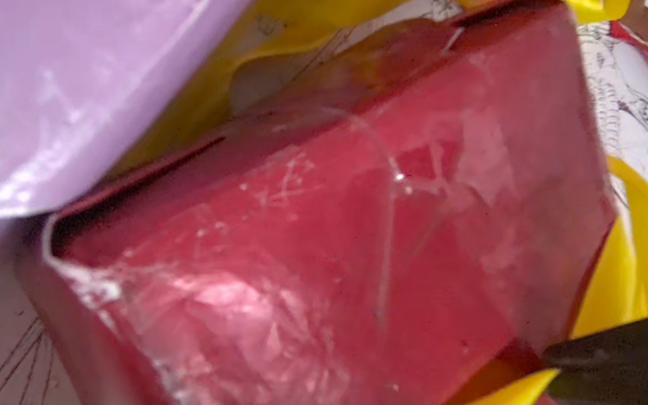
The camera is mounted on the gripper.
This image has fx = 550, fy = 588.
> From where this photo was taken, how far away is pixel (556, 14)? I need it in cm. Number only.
13.7
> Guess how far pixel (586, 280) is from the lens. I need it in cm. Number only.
13.8
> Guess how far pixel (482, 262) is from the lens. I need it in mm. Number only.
114
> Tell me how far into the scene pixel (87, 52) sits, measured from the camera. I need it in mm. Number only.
66
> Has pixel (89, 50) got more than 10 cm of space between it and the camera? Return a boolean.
False
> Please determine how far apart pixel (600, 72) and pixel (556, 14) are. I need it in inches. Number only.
7.3
